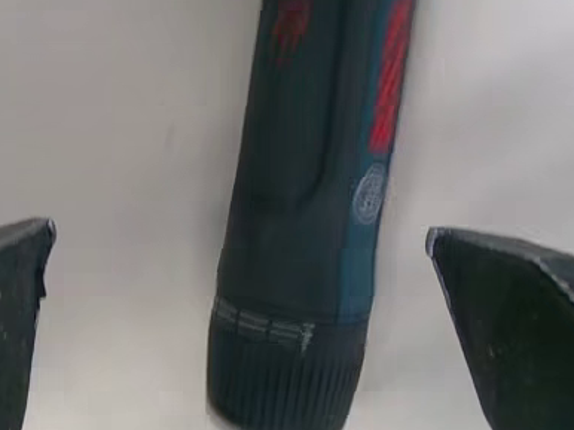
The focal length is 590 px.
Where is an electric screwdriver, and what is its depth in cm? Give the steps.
Position in the image: (298, 258)
Opposite edges: (241, 149), (386, 171)
Size in pixels = sqrt((386 - 241)^2 + (171 - 149)^2) = 147 px
True size ≈ 3.5 cm
Distance = focal length * true size / size in pixels = 590 * 3.5 / 147 = 14.0 cm
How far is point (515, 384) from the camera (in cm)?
7.8
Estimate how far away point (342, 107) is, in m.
0.131
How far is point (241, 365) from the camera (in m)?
0.140
